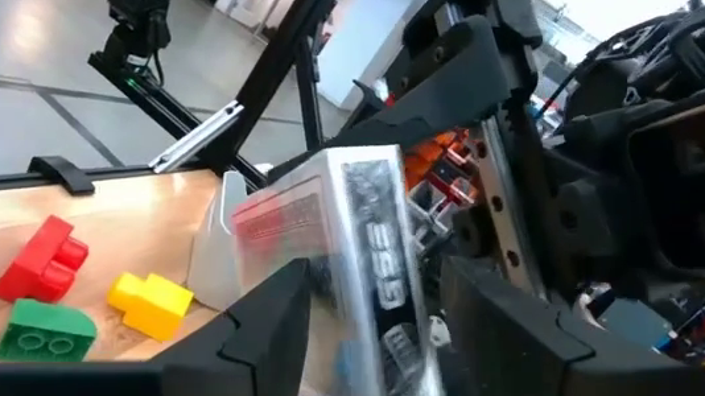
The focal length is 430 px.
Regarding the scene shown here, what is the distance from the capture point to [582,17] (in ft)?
13.512

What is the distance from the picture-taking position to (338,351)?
9.8 centimetres

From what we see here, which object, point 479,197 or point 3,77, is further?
point 3,77

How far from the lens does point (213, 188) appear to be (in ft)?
1.934

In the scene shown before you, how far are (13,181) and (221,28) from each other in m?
5.363

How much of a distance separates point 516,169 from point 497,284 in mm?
74

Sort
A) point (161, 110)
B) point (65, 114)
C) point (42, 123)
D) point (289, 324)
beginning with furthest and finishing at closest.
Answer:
point (65, 114)
point (42, 123)
point (161, 110)
point (289, 324)

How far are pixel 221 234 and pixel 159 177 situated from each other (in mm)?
216

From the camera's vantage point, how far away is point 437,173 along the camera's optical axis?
7.786 ft

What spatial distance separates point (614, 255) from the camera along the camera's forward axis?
12.9cm

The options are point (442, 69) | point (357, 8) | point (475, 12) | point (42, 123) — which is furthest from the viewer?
point (357, 8)

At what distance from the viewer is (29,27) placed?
2702mm

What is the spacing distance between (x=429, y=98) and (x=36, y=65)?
298.4 cm

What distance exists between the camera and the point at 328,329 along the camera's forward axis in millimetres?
101

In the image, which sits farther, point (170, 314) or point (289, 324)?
point (170, 314)

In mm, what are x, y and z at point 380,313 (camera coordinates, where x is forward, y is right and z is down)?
(93, 6, 25)

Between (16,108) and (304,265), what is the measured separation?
2432mm

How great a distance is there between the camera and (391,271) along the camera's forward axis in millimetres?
96

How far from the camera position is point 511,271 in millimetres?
151

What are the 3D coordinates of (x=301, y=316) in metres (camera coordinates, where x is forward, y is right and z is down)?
(0.089, -0.011, 0.025)

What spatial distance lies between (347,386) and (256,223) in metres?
0.058

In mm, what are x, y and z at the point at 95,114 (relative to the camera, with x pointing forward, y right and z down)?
(2322, -1444, -471)

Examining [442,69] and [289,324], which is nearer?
[289,324]
